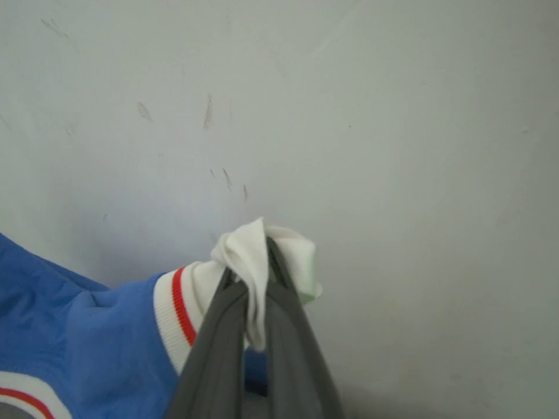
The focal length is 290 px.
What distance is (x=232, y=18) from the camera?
0.601 ft

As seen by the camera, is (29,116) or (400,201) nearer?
(400,201)

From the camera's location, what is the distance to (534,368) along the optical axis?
261 millimetres

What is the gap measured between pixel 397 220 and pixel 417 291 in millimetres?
72

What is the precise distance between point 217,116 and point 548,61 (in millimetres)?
203

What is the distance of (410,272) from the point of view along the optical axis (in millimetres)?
242

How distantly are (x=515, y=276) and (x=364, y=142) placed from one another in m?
0.15

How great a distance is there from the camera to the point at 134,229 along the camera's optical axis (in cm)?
29.8

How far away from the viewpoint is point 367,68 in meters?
0.18

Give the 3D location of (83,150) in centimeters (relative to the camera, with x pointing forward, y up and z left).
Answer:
(26.3, 5.7, 19.0)

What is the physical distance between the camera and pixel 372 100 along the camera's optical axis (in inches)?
7.43

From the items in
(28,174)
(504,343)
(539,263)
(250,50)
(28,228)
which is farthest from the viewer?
(28,228)

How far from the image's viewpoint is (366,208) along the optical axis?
0.735 ft

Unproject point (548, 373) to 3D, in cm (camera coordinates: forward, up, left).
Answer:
(26.0, -14.6, -23.8)

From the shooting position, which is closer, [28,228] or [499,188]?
[499,188]

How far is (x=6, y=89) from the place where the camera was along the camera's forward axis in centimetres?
25.0

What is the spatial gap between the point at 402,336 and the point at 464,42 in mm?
241

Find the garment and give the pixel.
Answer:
(2,291)
